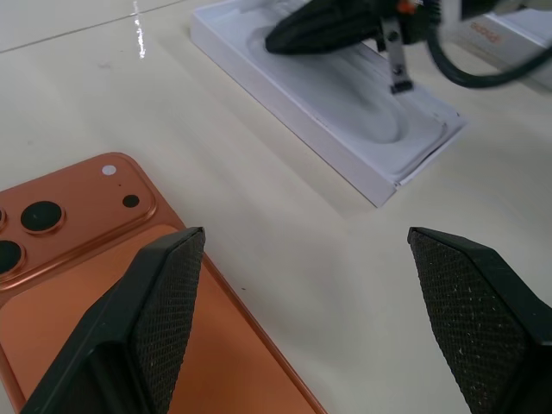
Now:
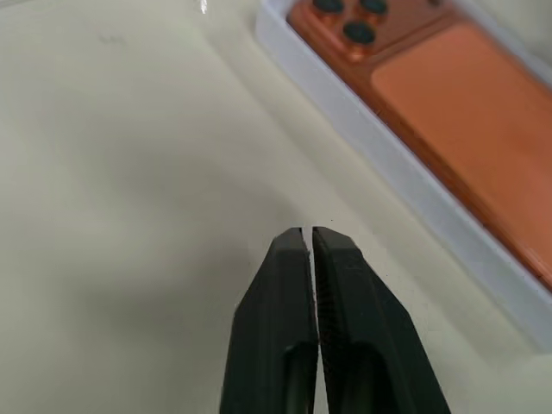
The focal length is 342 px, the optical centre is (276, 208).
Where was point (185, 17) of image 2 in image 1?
[154, 51]
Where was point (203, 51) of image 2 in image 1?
[171, 71]
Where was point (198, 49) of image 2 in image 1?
[167, 70]
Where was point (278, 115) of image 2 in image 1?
[229, 107]
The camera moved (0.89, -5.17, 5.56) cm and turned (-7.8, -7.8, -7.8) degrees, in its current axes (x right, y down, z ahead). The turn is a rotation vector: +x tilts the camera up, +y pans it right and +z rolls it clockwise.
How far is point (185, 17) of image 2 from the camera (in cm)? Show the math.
Match in image 1: (154, 51)
Lens distortion: small
Corrected for the turn = (154, 51) rotated by (7.8, 7.8, 7.8) degrees = (223, -16)
Shift in x = 223 - 185 = 38 px
Pixels from centre = 223 - 276 = -53 px
Depth = (focal length * move right - pixels from centre * move ahead) / shift = (342 * 0.89 - (-53) * 5.56) / 38 = (304.38 - (-294.68)) / 38 = 599.06 / 38 = 15.8 cm
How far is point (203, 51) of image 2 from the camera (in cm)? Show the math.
Match in image 1: (171, 71)
Lens distortion: small
Corrected for the turn = (171, 71) rotated by (7.8, 7.8, 7.8) degrees = (238, 8)
Shift in y = 8 - 51 = -43 px
Pixels from centre = 8 - 208 = -200 px
Depth = (focal length * move down - pixels from centre * move ahead) / shift = (342 * (-5.17) - (-200) * 5.56) / (-43) = (-1768.14 - (-1112)) / (-43) = -656.14 / (-43) = 15.3 cm
